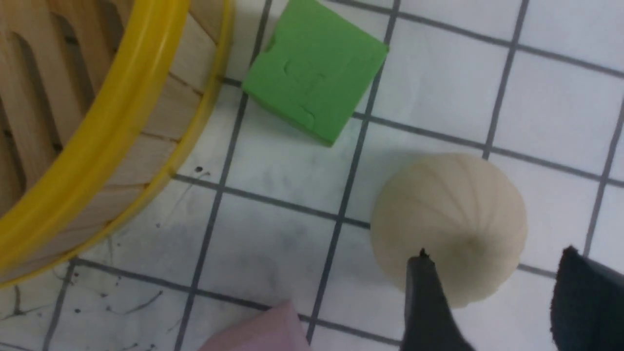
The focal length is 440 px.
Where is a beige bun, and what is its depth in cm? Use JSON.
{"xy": [449, 215], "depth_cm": 13.7}
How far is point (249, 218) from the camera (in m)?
0.17
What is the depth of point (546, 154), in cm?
17.6
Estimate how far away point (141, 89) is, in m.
0.11
